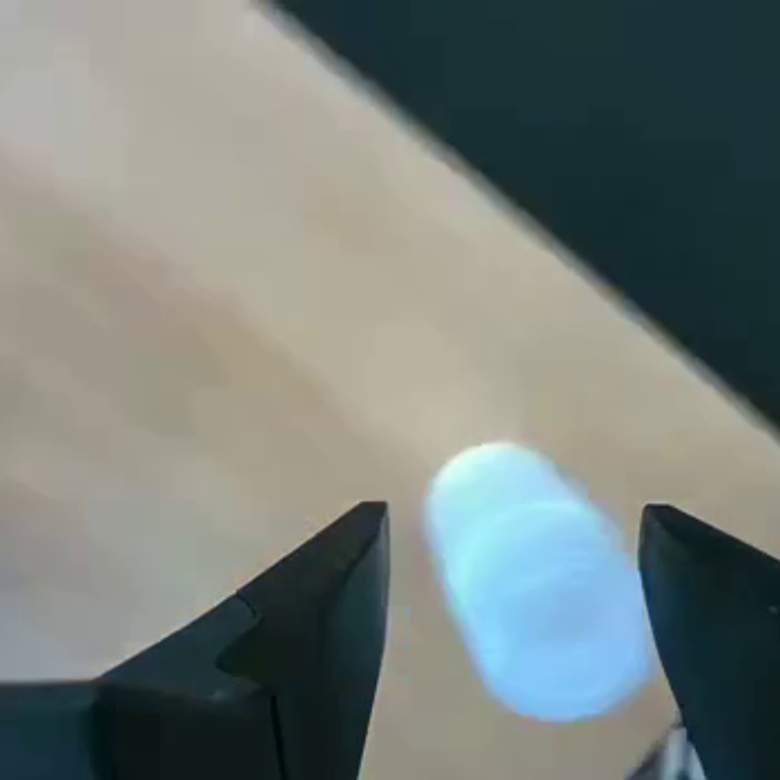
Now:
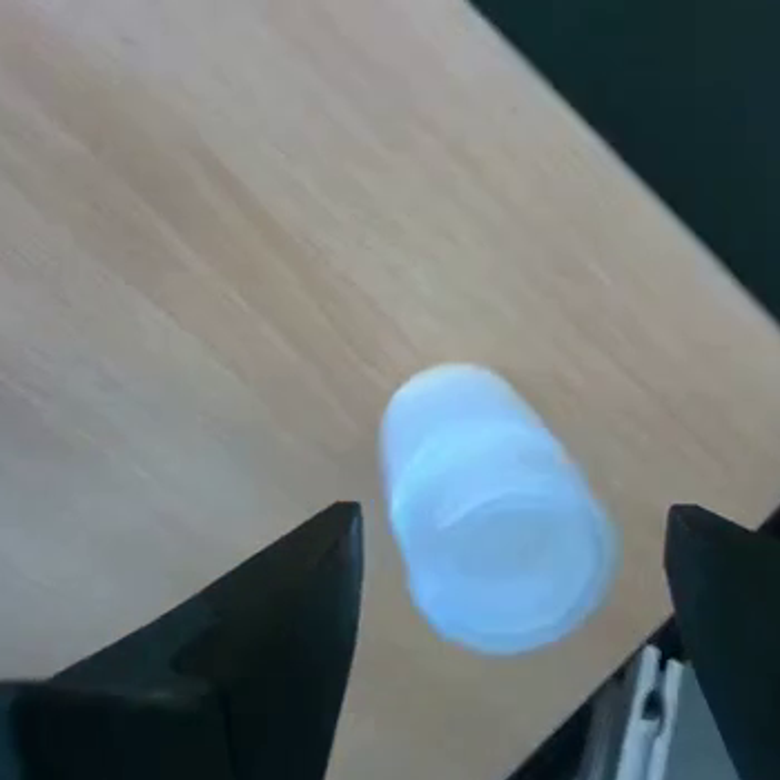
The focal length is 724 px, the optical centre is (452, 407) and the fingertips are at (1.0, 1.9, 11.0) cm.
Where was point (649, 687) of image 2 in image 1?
[677, 768]
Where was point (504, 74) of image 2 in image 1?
[489, 224]
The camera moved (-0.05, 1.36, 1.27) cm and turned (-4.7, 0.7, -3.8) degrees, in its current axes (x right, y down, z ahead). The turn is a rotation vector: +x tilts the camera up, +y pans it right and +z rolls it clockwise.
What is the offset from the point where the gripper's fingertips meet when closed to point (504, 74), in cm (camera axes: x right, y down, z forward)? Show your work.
In image 1: (489, 224)
Lens distortion: small
Without the rotation = (489, 224) rotated by (4.7, -0.7, 3.8) degrees = (495, 162)
Parallax in y = 162 - 74 = 88 px
Pixels from centre = 162 - 407 = -245 px
Depth = (focal length × move down - pixels from centre × move ahead) / parallax = (724 × 1.36 - (-245) × 1.27) / 88 = (984.64 - (-311.15)) / 88 = 1295.79 / 88 = 14.7 cm
Right of the camera = (x - centre x) × depth / focal length = (504 - 452) × 14.7 / 724 = 1.1 cm
Down from the camera = (y - centre y) × depth / focal length = (74 - 407) × 14.7 / 724 = -6.8 cm
From the fingertips = (right, down, depth) - fingertips = (1.1, -6.8, 14.7) - (1.0, 1.9, 11.0) = (0.1, -8.7, 3.7) cm
Is that point where the fingertips would close? no
